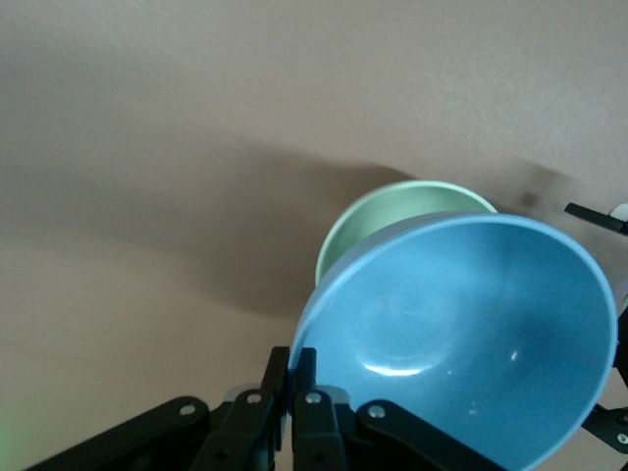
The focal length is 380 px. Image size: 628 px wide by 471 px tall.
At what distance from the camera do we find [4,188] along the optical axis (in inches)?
11.11

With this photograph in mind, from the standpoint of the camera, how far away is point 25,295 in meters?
0.315

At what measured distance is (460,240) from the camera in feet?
0.563

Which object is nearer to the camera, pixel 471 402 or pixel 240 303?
pixel 471 402

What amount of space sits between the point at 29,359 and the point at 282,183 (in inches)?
11.02

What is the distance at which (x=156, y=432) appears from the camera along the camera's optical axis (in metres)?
0.099

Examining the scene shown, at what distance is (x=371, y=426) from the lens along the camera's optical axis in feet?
0.343

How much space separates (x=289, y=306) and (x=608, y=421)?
230 millimetres

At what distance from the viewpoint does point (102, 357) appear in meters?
0.338

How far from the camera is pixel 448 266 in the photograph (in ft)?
0.598

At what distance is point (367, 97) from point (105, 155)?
0.193 meters

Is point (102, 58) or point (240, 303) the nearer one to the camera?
point (102, 58)

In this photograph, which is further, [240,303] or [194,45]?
[240,303]

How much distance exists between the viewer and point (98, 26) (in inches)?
9.64

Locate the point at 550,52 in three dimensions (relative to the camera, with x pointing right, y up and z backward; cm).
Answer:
(15.9, 12.8, -25.7)

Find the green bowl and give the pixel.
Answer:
[392,220]

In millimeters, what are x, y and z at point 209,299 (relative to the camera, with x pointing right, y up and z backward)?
(-90, -50, -319)

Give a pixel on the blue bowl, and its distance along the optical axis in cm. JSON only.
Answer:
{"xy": [471, 333], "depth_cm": 19.6}

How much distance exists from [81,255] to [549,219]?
375 millimetres
